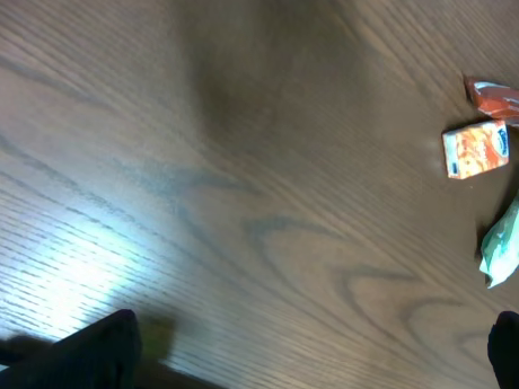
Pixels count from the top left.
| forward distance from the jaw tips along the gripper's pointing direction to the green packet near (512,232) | 307mm |
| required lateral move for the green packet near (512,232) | Right |
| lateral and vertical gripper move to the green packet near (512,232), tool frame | 240mm to the right / 155mm down |
